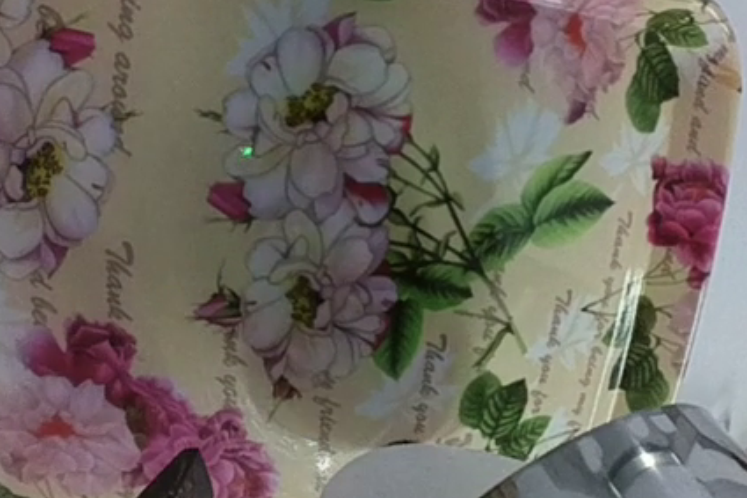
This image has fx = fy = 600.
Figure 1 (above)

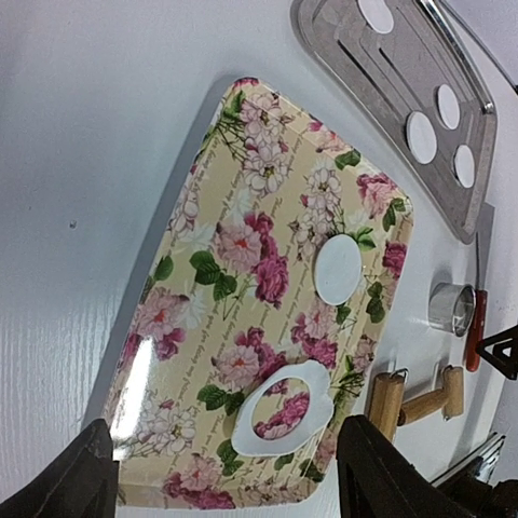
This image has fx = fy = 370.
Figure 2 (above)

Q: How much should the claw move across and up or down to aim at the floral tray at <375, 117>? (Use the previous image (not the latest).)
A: Slide 0.4 centimetres left and 4.8 centimetres up.
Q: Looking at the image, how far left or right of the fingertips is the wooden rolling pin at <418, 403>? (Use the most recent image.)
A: Close to 20.5 centimetres right.
